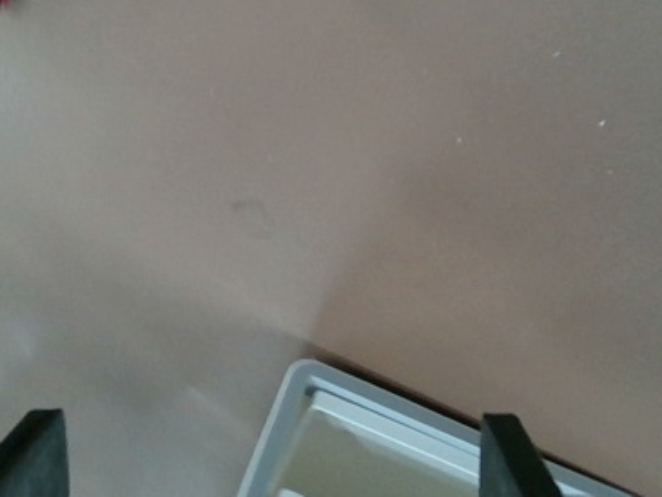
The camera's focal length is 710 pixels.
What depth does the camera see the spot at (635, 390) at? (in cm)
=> 37.8
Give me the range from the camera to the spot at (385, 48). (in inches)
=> 11.5
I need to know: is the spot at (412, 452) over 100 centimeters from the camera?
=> nope
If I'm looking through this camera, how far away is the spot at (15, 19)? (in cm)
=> 34.4
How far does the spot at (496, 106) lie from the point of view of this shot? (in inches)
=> 11.6
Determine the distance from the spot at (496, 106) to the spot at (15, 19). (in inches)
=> 9.5
